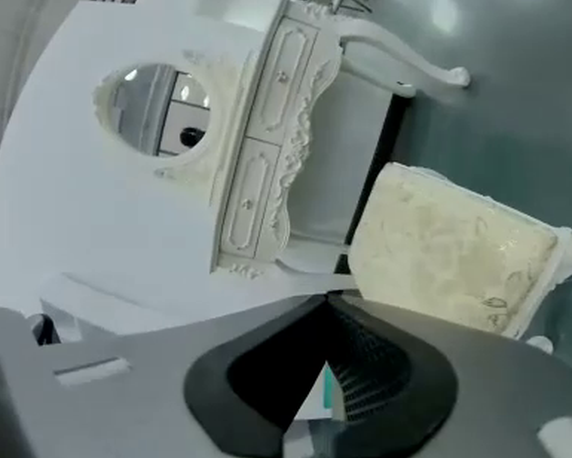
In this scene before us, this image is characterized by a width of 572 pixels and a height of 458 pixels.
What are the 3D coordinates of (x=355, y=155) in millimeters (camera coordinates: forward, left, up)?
(1055, -351, 369)

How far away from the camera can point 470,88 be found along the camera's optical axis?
0.56m

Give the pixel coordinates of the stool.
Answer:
(455, 243)

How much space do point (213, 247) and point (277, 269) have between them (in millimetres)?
234

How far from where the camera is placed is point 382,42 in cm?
51.2

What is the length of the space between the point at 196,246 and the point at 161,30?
1128 mm

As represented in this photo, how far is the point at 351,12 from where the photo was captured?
1848 millimetres

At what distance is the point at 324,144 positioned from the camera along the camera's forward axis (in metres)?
1.03

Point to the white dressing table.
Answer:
(269, 139)

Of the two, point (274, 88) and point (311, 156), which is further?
point (311, 156)

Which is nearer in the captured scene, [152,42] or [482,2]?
[482,2]

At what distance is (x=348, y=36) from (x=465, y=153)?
0.58 metres

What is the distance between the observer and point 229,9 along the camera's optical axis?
2490 mm

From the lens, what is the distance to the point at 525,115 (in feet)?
1.19

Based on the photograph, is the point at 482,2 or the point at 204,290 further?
the point at 204,290

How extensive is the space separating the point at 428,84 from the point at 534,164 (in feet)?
2.30

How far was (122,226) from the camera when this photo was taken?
3.907ft

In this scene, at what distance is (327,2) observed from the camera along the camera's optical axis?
1783mm

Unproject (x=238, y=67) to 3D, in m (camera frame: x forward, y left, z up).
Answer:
(0.878, 0.251, 0.727)
